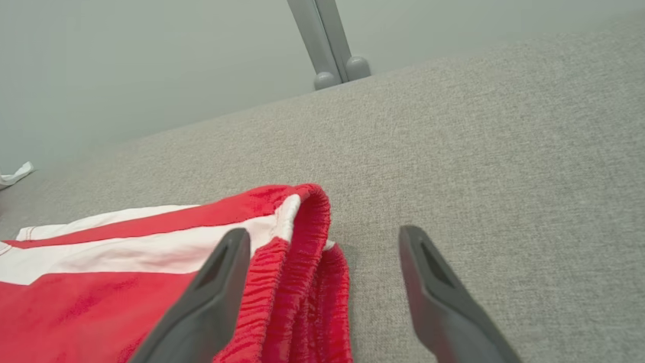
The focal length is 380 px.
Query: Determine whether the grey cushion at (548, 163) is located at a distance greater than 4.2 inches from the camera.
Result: Yes.
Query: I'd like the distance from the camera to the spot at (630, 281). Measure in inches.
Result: The camera sees the spot at (630, 281) at a depth of 5.6 inches.
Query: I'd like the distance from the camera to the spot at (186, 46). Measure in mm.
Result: Measured from the camera, the spot at (186, 46) is 640 millimetres away.
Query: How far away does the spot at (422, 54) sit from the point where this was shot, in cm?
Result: Looking through the camera, the spot at (422, 54) is about 63.4 centimetres away.
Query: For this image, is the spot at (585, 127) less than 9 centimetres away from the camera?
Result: No.
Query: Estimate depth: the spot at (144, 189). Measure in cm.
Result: From where the picture was taken, the spot at (144, 189) is about 31.3 centimetres away.
